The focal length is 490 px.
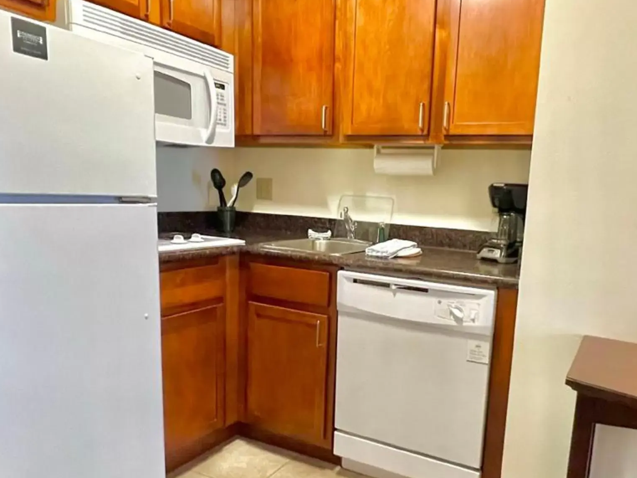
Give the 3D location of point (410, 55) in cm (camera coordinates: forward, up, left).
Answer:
(205, 76, -40)

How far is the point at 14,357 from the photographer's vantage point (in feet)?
4.30

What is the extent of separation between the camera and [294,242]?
2.42m

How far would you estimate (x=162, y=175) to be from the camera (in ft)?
8.58

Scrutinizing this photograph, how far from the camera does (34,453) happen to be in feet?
4.45

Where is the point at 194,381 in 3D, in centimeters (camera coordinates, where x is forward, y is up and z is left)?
(205, -59, 48)

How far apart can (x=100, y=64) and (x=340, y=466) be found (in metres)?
1.72

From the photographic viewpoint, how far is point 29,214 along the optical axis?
132 centimetres

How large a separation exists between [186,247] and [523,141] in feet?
4.47

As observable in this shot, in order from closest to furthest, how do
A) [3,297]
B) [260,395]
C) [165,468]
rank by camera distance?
[3,297], [165,468], [260,395]

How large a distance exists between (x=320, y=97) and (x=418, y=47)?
0.51m

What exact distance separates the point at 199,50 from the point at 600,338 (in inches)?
78.4

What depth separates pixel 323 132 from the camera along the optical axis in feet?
7.61

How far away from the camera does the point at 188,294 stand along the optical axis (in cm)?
199

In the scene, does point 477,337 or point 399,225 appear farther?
point 399,225

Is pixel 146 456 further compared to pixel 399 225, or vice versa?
pixel 399 225

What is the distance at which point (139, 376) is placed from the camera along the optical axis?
162 cm

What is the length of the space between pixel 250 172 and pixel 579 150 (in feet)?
6.24

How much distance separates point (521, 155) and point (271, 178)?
4.52ft

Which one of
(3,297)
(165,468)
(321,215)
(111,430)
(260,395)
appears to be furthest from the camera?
(321,215)

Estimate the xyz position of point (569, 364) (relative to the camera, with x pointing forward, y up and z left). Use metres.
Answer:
(1.40, -0.40, -0.80)

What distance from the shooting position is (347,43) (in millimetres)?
2212

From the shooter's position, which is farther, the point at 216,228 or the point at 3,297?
the point at 216,228
